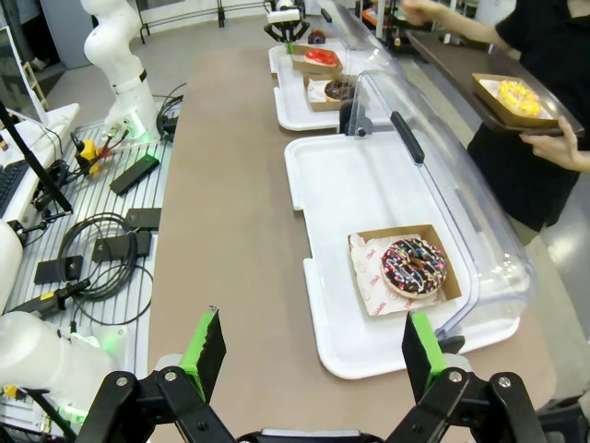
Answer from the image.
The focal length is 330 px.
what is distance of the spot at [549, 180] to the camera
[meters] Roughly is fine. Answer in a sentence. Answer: I'd say 0.53 m.
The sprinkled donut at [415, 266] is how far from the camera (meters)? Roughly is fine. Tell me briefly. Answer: Looks like 0.45 m.
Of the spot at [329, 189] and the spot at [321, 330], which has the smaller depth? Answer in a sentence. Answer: That would be the spot at [321, 330].
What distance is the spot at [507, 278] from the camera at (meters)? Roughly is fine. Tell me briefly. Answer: 0.30 m from the camera.
